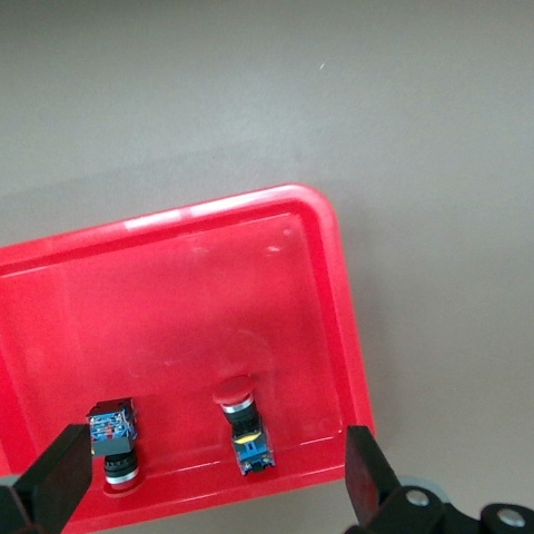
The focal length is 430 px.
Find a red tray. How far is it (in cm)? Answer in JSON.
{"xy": [155, 299], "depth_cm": 37.9}
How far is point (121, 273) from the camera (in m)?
0.374
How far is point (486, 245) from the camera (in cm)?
38.1
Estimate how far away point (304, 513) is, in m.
0.416
